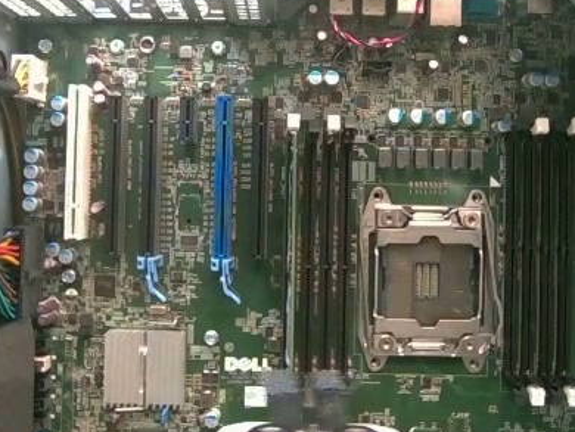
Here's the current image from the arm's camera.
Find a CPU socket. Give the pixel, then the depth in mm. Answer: (428, 279), 333 mm
